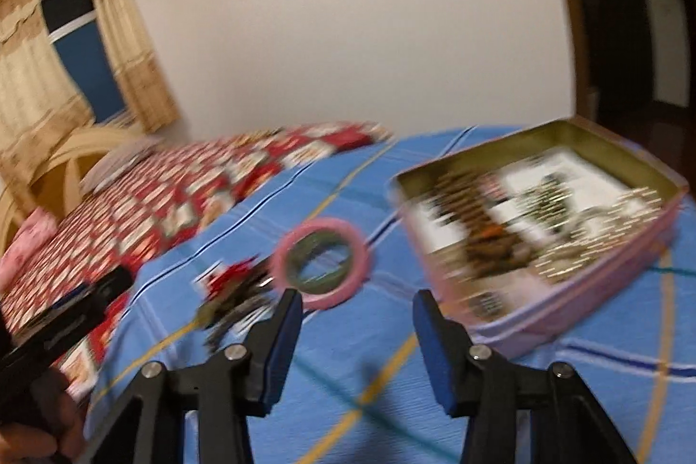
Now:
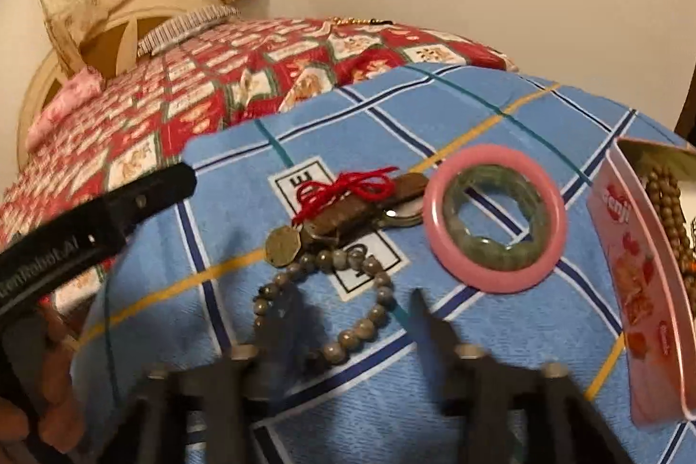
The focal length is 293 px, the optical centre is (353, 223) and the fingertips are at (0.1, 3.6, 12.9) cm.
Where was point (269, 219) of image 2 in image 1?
[196, 304]
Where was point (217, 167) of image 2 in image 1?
[160, 280]
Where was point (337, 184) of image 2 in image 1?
[226, 273]
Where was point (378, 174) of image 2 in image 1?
[250, 260]
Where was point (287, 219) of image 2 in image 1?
[204, 300]
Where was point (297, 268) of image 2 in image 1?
[218, 328]
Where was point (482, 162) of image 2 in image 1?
[307, 233]
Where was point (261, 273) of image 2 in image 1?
[197, 335]
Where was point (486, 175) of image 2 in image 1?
[315, 240]
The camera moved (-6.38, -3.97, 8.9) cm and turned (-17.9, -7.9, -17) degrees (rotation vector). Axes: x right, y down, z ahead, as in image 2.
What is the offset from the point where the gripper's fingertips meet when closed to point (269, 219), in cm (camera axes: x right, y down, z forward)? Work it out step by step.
Same point in image 1: (196, 304)
Lens distortion: too large to triangulate
Depth by eye ≈ 16.3 cm
Right of the camera = (x - centre x) * depth / focal length = (269 - 353) * 16.3 / 293 = -4.7 cm
Down from the camera = (y - centre y) * depth / focal length = (219 - 223) * 16.3 / 293 = -0.2 cm
Offset = (right, down, depth) - fingertips = (-4.7, -0.2, 16.3) - (0.1, 3.6, 12.9) = (-4.8, -3.8, 3.4) cm
Is that point where the fingertips would close? no
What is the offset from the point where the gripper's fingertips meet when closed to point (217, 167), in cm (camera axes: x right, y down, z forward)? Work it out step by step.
Same point in image 1: (160, 280)
Lens distortion: too large to triangulate
Depth by eye ≈ 18.1 cm
Right of the camera ≈ -9.2 cm
Down from the camera ≈ -3.8 cm
Offset = (right, down, depth) - fingertips = (-9.2, -3.8, 18.1) - (0.1, 3.6, 12.9) = (-9.3, -7.4, 5.2) cm
Is that point where the fingertips would close? no
